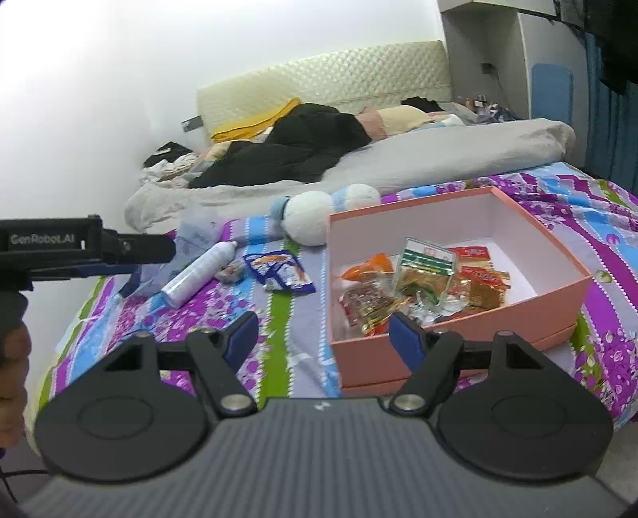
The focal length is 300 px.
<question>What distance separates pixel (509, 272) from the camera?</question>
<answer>46.3 cm</answer>
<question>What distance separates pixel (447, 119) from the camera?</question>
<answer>116.2 cm</answer>
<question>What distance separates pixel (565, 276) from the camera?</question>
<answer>31.2 cm</answer>
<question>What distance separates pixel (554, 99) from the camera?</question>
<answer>122.5 cm</answer>
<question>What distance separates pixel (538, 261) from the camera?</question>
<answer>38.7 cm</answer>
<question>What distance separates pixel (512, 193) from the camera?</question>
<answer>62.5 cm</answer>
